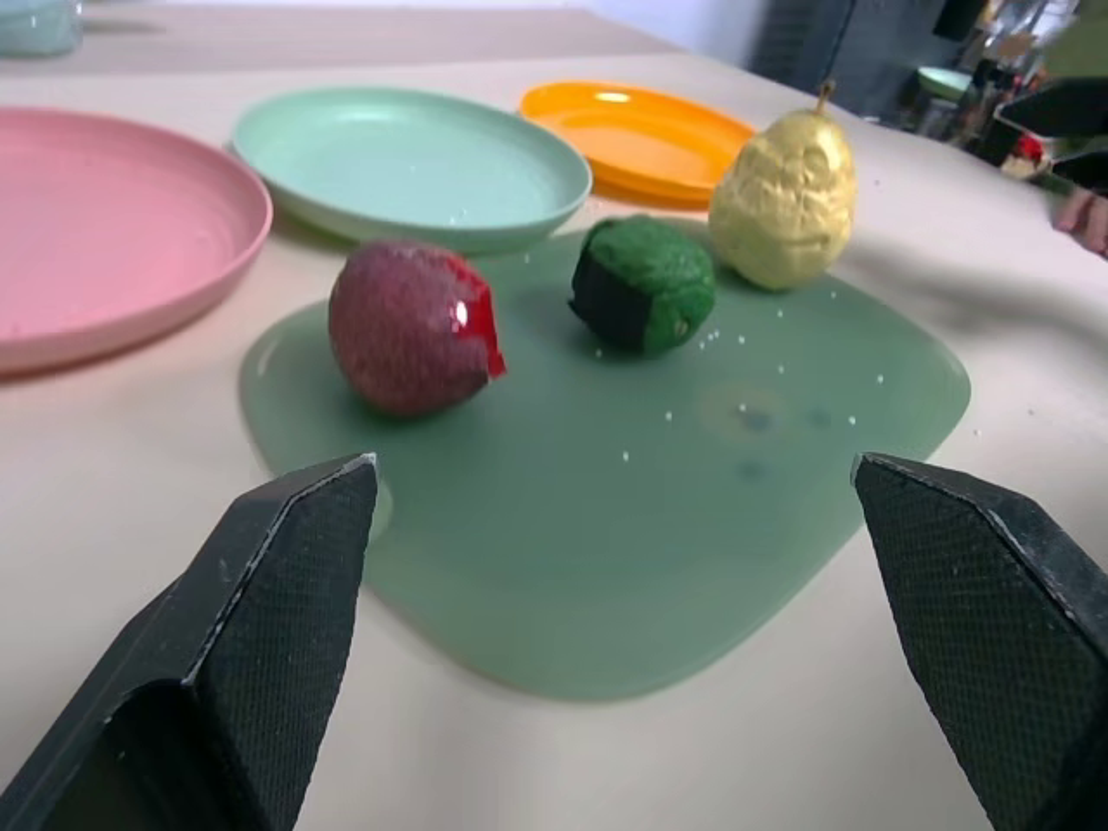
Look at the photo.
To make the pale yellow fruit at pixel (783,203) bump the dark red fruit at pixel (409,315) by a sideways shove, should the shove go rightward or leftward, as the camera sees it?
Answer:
leftward
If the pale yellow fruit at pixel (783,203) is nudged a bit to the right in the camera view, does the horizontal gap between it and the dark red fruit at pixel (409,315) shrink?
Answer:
no
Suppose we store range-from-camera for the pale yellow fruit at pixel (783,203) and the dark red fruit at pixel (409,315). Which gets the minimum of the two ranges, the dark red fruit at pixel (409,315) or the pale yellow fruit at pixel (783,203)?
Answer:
the dark red fruit
